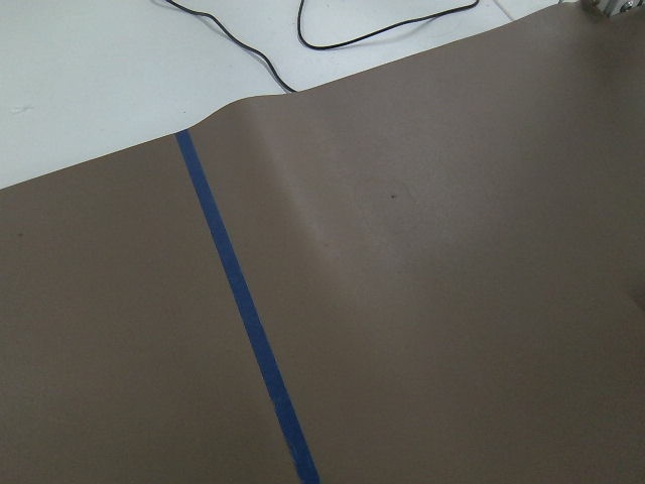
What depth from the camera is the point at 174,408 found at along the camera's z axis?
26.3cm

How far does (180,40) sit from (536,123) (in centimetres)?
41.2

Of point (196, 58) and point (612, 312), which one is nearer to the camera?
point (612, 312)

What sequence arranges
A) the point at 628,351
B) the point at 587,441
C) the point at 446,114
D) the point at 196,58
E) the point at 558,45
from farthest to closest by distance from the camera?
the point at 196,58 > the point at 558,45 > the point at 446,114 > the point at 628,351 > the point at 587,441

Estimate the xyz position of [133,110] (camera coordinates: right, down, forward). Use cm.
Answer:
(-20.3, -14.4, 50.3)

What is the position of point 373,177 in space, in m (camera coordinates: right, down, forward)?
(0.036, -0.047, 0.332)

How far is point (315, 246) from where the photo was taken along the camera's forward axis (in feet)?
1.01

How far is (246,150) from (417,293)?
0.527 feet

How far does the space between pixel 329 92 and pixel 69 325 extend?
24.7cm

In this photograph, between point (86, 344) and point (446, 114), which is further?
point (446, 114)

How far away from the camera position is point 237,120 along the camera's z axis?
1.164 feet

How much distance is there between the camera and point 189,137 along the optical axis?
0.35 m

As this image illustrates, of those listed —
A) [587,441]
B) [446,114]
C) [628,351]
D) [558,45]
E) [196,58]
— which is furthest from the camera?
[196,58]

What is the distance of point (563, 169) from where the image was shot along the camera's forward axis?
0.33m

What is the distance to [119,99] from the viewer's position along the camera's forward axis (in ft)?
1.67

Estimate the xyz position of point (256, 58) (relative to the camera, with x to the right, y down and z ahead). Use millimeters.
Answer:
(-76, -213, 538)

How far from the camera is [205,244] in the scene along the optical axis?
310mm

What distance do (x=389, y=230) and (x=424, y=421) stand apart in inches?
4.76

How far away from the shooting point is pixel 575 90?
36.8 centimetres

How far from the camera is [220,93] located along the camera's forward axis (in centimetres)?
51.4

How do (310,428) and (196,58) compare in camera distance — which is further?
(196,58)

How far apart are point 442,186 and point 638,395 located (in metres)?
0.17

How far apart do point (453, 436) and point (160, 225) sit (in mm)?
224
